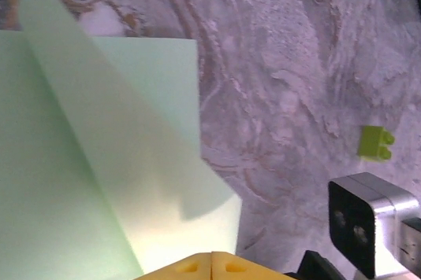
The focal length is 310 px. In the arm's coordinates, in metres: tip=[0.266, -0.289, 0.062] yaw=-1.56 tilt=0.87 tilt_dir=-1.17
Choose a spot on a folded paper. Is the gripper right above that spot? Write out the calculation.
Folded paper: at (43, 200)
Going straight down, the gripper lands at: (123, 228)
Offset right in the picture: about -0.029 m
Offset up in the picture: about 0.018 m
Picture right, in the arm's axes = (cos(yaw), sin(yaw)) = (cos(-1.56), sin(-1.56)) = (0.011, -1.000)
Picture up, in the arm's axes = (-sin(yaw), cos(yaw)) = (1.000, 0.011)
Move = offset right * picture right + offset up * picture up = -0.029 * (0.011, -1.000) + 0.018 * (1.000, 0.011) = (0.018, 0.029) m
New position = tip + move = (0.266, -0.289) + (0.018, 0.029) = (0.284, -0.260) m
Distance to move = sqrt(0.018^2 + 0.029^2) = 0.034 m
Lined up (within 0.02 m)? 0.034 >= 0.02, so no
